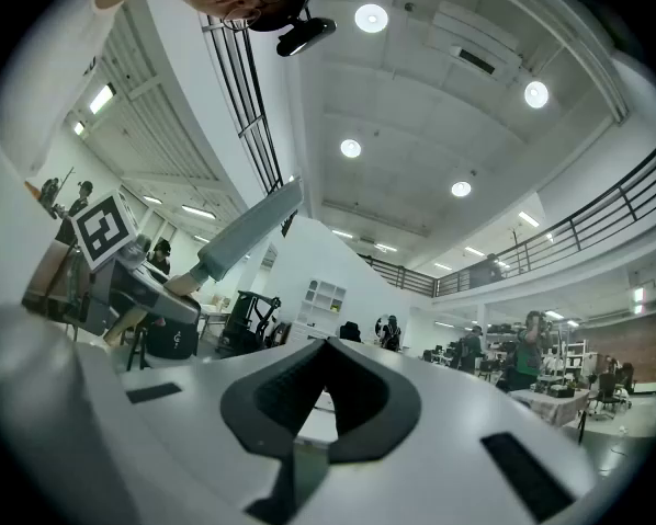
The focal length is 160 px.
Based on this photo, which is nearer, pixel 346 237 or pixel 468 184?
pixel 468 184

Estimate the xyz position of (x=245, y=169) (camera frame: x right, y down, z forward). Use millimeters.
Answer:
(-1281, -1431, 2201)

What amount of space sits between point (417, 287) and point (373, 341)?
3.27m

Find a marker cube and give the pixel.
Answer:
[103, 227]

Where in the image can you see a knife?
(247,232)

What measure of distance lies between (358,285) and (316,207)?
168.03 inches

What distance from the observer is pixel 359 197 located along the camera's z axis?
646.7 cm

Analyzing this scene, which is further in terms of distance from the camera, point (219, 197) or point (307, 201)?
point (307, 201)

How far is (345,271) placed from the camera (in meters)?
4.32

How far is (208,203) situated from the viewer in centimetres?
338.9

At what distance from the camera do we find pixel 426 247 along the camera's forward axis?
724.6 centimetres

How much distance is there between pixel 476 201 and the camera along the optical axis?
13.062 ft

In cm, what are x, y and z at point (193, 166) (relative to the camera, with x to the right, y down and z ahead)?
(-233.9, -166.2, 216.6)

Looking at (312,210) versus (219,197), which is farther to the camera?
(312,210)

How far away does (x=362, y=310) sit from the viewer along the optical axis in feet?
13.48

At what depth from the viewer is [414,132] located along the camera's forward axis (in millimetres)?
3374

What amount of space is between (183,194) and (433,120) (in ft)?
21.40

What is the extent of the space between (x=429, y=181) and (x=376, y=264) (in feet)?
11.36

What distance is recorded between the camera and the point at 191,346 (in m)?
0.96
